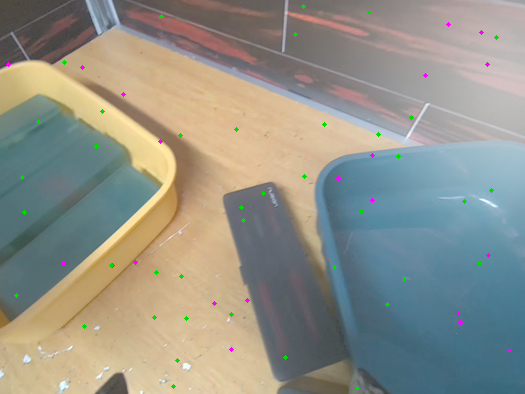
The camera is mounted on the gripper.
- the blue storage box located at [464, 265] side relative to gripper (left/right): right
